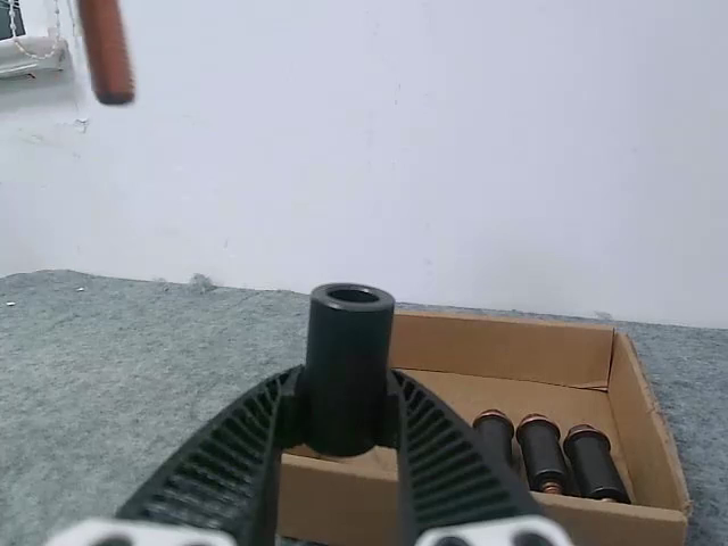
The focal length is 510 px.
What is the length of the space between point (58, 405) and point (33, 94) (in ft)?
1.265

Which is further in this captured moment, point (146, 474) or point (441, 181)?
point (441, 181)

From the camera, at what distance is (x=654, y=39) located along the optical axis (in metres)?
0.364

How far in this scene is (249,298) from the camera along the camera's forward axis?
502mm

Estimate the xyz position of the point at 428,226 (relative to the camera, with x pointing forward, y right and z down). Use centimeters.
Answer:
(45.7, 4.7, -4.2)

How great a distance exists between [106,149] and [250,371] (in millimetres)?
329

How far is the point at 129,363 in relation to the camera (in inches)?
15.28

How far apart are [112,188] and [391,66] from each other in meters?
0.333

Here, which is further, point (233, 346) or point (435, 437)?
point (233, 346)

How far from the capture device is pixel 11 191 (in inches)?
23.65

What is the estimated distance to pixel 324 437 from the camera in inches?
4.56

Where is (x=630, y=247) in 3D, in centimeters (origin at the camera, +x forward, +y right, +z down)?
(41.1, 20.4, -2.1)

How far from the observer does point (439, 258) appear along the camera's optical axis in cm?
46.2

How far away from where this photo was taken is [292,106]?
1.519 ft

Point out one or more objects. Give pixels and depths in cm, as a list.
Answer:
- black sleeve (350, 354): 11.1 cm

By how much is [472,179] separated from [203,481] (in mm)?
384

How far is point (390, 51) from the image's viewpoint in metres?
0.423

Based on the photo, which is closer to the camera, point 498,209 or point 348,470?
point 348,470
